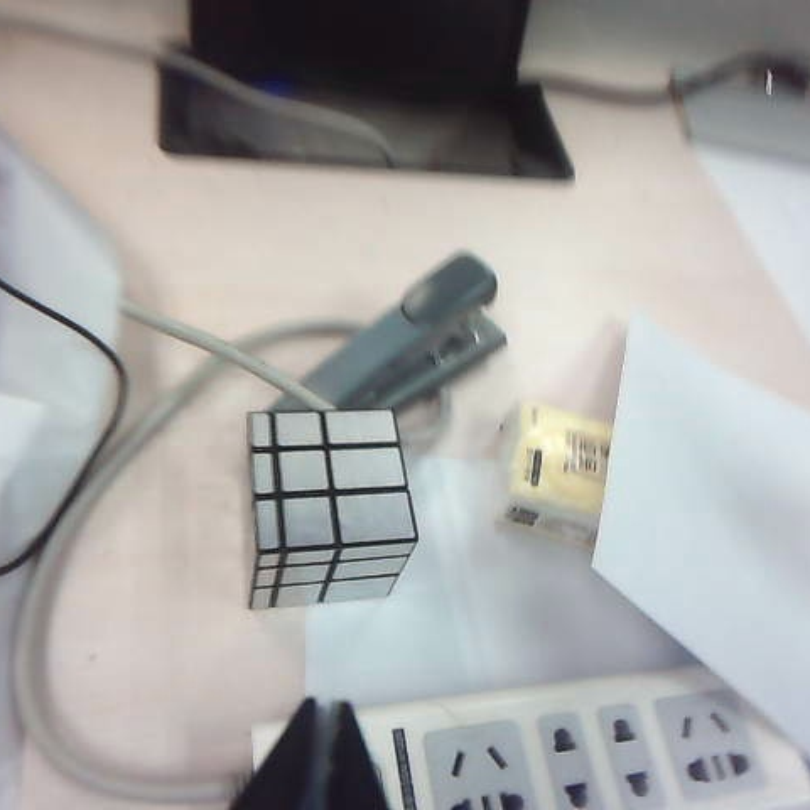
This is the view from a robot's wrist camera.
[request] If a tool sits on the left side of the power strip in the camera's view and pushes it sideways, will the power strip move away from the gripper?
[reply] yes
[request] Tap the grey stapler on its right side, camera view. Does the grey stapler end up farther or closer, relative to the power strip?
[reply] farther
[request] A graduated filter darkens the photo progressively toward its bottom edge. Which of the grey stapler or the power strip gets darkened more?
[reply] the power strip
